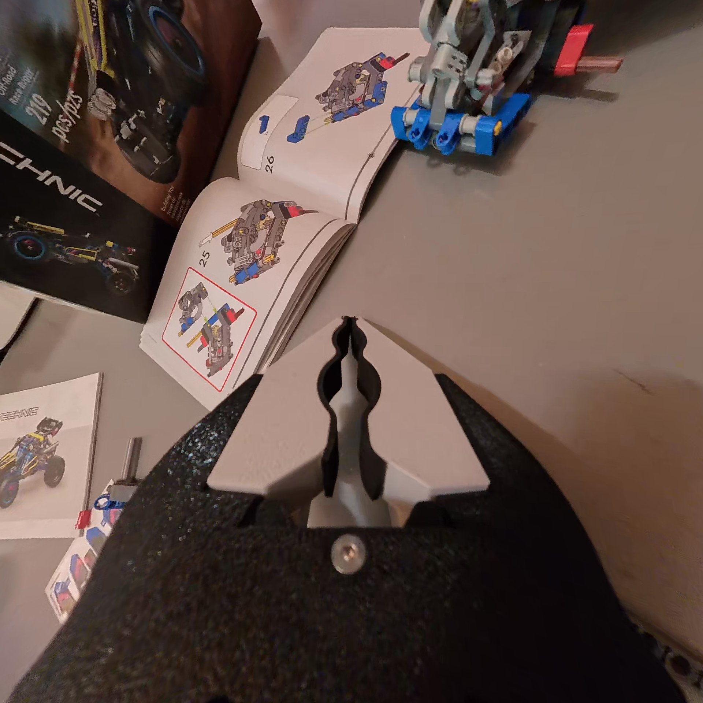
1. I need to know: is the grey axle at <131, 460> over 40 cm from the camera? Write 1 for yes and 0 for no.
0
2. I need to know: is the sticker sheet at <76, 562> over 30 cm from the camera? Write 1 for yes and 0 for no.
0
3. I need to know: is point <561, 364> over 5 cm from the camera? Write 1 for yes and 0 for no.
1
